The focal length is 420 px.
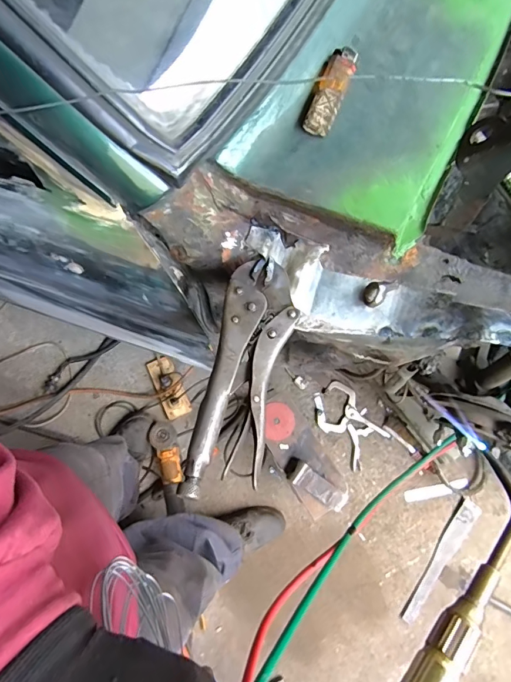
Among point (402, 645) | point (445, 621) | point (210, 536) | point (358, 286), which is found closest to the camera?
point (445, 621)

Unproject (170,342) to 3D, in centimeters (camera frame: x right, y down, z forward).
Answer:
(-10.5, 0.2, 50.9)

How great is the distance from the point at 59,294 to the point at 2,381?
1.055 m

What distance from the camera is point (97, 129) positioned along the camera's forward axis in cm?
29.9

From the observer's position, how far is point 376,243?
14.96 inches

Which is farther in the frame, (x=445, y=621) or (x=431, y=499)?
(x=431, y=499)

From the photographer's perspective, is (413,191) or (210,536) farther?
(210,536)

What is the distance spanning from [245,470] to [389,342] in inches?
37.52

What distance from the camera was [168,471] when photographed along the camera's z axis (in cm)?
124.5

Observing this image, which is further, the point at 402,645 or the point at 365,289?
the point at 402,645

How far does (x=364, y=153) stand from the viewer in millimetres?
357

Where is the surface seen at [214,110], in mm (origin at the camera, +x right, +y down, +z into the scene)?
(-33, -184, 332)

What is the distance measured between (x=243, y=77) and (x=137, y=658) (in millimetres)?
397

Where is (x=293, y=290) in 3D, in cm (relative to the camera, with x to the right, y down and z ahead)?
(4.4, -5.8, 47.6)

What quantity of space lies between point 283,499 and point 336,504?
11.48 inches

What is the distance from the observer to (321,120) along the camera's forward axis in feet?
1.137

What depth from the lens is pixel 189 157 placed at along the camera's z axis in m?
0.332

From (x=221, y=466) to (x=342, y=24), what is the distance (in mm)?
1199

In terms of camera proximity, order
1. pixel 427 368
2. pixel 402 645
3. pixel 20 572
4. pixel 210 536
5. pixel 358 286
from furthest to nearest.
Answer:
pixel 402 645, pixel 210 536, pixel 427 368, pixel 358 286, pixel 20 572

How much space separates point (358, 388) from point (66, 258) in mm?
1133

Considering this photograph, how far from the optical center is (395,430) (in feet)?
4.437

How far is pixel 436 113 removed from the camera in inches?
14.14

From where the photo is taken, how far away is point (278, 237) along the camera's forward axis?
0.385m
